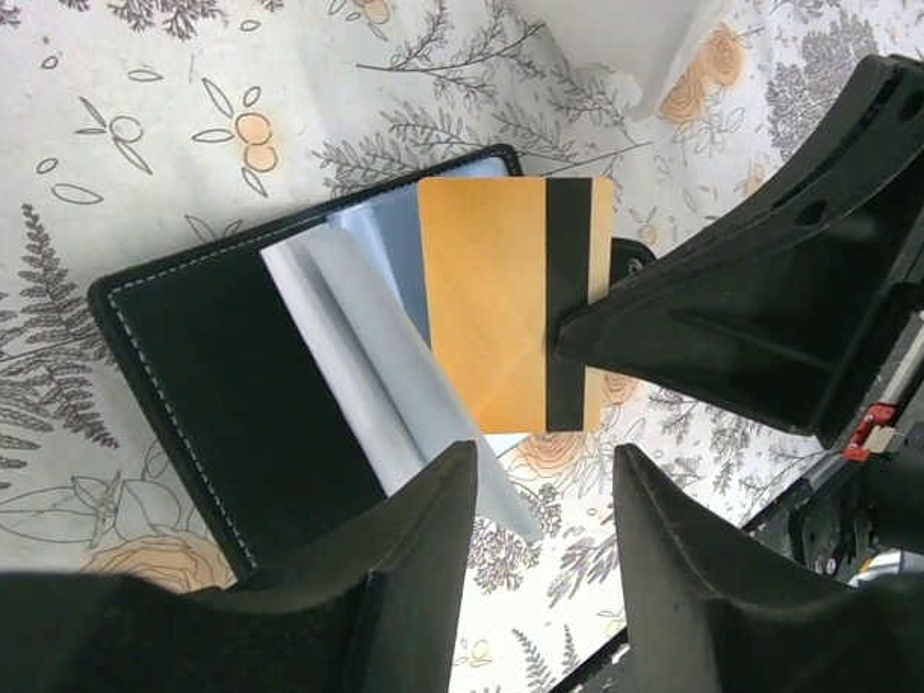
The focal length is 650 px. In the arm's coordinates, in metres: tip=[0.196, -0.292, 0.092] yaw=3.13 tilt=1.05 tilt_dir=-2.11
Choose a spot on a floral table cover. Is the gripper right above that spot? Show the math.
Floral table cover: pixel (32, 123)
Going straight down, the gripper lands at: (377, 420)
Gap right in the picture ~ -0.088 m
Gap up in the picture ~ 0.076 m
Picture right, in the arm's axes = (cos(yaw), sin(yaw)) = (cos(3.13), sin(3.13)) = (-1.000, 0.012)
Picture up, in the arm's axes = (-sin(yaw), cos(yaw)) = (-0.012, -1.000)
Move = gap right * picture right + gap up * picture up = -0.088 * (-1.000, 0.012) + 0.076 * (-0.012, -1.000) = (0.087, -0.077) m
Goal = tip + move = (0.196, -0.292) + (0.087, -0.077) = (0.283, -0.369) m
Length of the move = sqrt(0.087**2 + (-0.077)**2) = 0.116 m
Lined up (within 0.02 m)? 0.116 >= 0.02, so no
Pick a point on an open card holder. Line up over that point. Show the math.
Open card holder: pixel (204, 380)
Going straight down, the gripper lands at: (377, 420)
Gap right in the picture ~ -0.059 m
Gap up in the picture ~ 0.015 m
Picture right, in the arm's axes = (cos(yaw), sin(yaw)) = (cos(3.13), sin(3.13)) = (-1.000, 0.012)
Picture up, in the arm's axes = (-sin(yaw), cos(yaw)) = (-0.012, -1.000)
Move = gap right * picture right + gap up * picture up = -0.059 * (-1.000, 0.012) + 0.015 * (-0.012, -1.000) = (0.059, -0.016) m
Goal = tip + move = (0.196, -0.292) + (0.059, -0.016) = (0.255, -0.308) m
Length of the move = sqrt(0.059**2 + (-0.016)**2) = 0.061 m
Lined up to begin with (within 0.02 m)? 0.061 >= 0.02, so no
